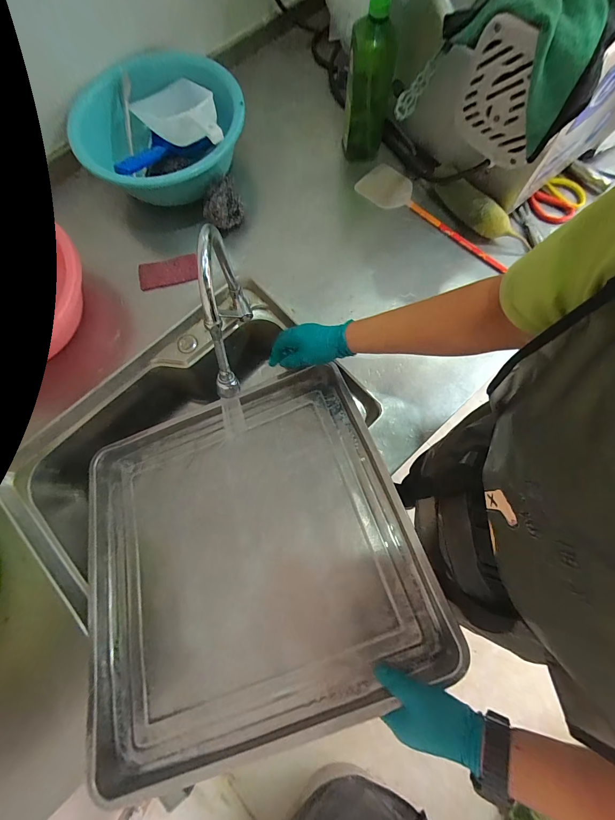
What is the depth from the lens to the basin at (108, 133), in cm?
68.6
